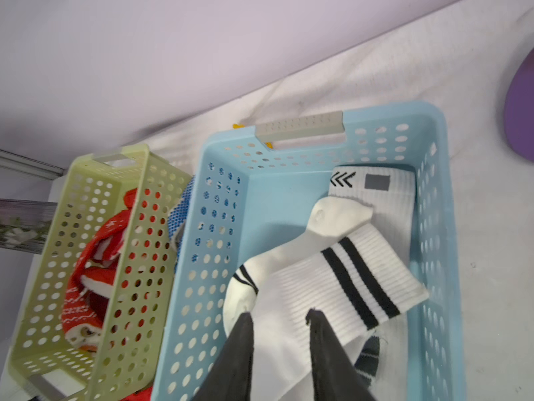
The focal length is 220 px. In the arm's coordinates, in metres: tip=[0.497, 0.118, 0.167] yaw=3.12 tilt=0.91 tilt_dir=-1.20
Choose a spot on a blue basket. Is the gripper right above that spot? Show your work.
Blue basket: at (259, 188)
Where the gripper would land: (333, 306)
Gap right in the picture ≈ -0.094 m
Gap up in the picture ≈ 0.123 m
Picture right, in the arm's axes = (cos(yaw), sin(yaw)) = (cos(3.12), sin(3.12)) = (-1.000, 0.022)
Picture up, in the arm's axes = (-sin(yaw), cos(yaw)) = (-0.022, -1.000)
Move = gap right × picture right + gap up × picture up = -0.094 × (-1.000, 0.022) + 0.123 × (-0.022, -1.000) = (0.091, -0.125) m
New position = tip + move = (0.497, 0.118) + (0.091, -0.125) = (0.588, -0.007) m
Length of the move = √(0.091² + (-0.125)²) = 0.155 m
Lined up (within 0.02 m)? 0.155 ≥ 0.02, so no
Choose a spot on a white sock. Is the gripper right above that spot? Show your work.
White sock: at (337, 216)
Where the gripper would land: (333, 306)
Gap right in the picture ≈ 0.003 m
Gap up in the picture ≈ 0.074 m
Picture right, in the arm's axes = (cos(yaw), sin(yaw)) = (cos(3.12), sin(3.12)) = (-1.000, 0.022)
Picture up, in the arm's axes = (-sin(yaw), cos(yaw)) = (-0.022, -1.000)
Move = gap right × picture right + gap up × picture up = 0.003 × (-1.000, 0.022) + 0.074 × (-0.022, -1.000) = (-0.005, -0.074) m
New position = tip + move = (0.497, 0.118) + (-0.005, -0.074) = (0.492, 0.044) m
Length of the move = √((-0.005)² + (-0.074)²) = 0.074 m
Lined up (within 0.02 m)? 0.074 ≥ 0.02, so no
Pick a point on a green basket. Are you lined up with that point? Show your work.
Green basket: at (114, 372)
Where the gripper would land: (333, 306)
Gap right in the picture ≈ -0.253 m
Gap up in the picture ≈ -0.073 m
Picture right, in the arm's axes = (cos(yaw), sin(yaw)) = (cos(3.12), sin(3.12)) = (-1.000, 0.022)
Picture up, in the arm's axes = (-sin(yaw), cos(yaw)) = (-0.022, -1.000)
Move = gap right × picture right + gap up × picture up = -0.253 × (-1.000, 0.022) + (-0.073) × (-0.022, -1.000) = (0.255, 0.067) m
New position = tip + move = (0.497, 0.118) + (0.255, 0.067) = (0.752, 0.185) m
Length of the move = √(0.255² + 0.067²) = 0.264 m
Lined up (within 0.02 m)? 0.264 ≥ 0.02, so no
